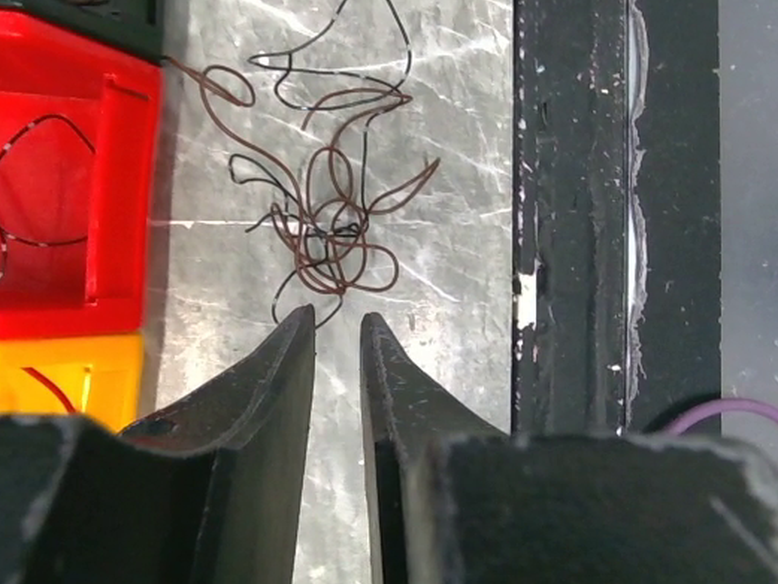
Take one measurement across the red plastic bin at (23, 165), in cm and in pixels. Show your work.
Real span ≈ 12.0 cm
Edges: (23, 14), (23, 336)
Span in the image = 336 - 14 = 322 px
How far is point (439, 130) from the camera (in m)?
0.311
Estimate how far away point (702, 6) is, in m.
0.324
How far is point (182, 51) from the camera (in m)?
0.295
